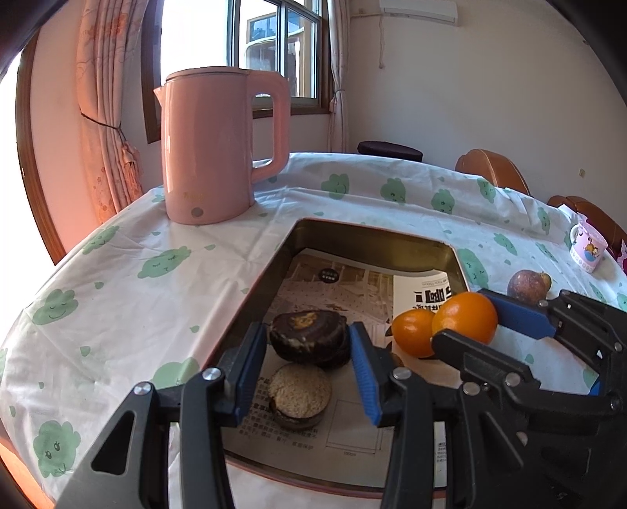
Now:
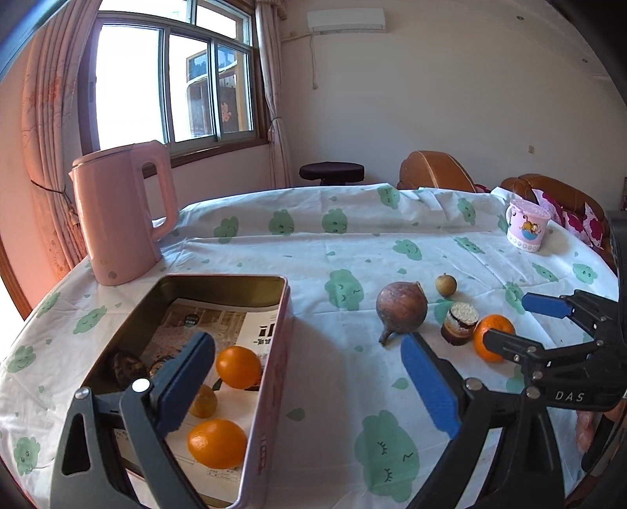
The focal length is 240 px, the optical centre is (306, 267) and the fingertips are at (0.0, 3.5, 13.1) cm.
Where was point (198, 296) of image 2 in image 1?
[334, 249]
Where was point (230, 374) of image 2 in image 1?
[420, 339]
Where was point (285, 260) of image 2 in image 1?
[411, 228]
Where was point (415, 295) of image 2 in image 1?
[543, 283]
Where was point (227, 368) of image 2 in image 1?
[416, 332]
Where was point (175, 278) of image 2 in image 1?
[314, 223]
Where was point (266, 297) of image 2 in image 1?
[415, 262]
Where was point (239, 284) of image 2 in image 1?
[388, 243]
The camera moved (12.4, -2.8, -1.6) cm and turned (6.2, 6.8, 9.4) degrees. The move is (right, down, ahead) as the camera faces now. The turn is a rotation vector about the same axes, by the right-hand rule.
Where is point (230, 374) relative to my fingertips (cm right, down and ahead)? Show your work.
Same point in image 1: (420, 339)
Lens distortion: too large to triangulate
Depth ≈ 15.9 cm
Right of the camera ≈ -5.6 cm
Down from the camera ≈ 7.9 cm
From the fingertips = (right, down, depth) - fingertips = (-5.6, 7.9, 15.9) - (0.0, 3.5, 13.1) = (-5.6, 4.4, 2.8) cm
Between the fingers? no
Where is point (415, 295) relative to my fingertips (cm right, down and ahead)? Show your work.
Same point in image 1: (543, 283)
Lens distortion: too large to triangulate
Depth ≈ 19.5 cm
Right of the camera ≈ 9.6 cm
Down from the camera ≈ 2.4 cm
From the fingertips = (right, down, depth) - fingertips = (9.6, 2.4, 19.5) - (0.0, 3.5, 13.1) = (9.6, -1.1, 6.4) cm
Between the fingers? no
